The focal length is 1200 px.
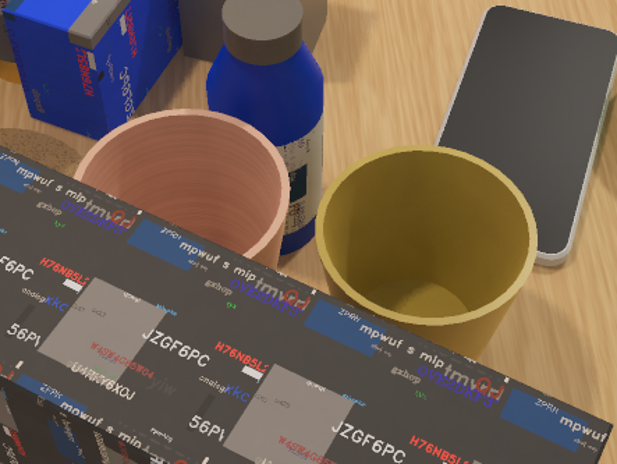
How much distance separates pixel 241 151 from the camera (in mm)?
453

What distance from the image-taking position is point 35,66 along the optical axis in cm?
53.8

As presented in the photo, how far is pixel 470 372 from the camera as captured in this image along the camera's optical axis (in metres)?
0.278

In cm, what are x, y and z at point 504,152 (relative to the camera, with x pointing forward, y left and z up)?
(55.1, -9.1, 3.7)

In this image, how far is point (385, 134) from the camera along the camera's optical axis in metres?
0.568

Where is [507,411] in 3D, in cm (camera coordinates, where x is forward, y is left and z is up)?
(27.3, -4.5, -4.0)

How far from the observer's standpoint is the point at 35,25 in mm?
514

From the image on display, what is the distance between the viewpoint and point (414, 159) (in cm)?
46.7

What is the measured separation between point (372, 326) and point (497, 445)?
0.133ft

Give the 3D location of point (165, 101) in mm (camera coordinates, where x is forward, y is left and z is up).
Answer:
(580, 70, 64)

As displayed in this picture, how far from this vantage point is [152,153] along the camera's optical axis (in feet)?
1.506

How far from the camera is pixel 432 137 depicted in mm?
567

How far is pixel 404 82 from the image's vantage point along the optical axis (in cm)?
58.7
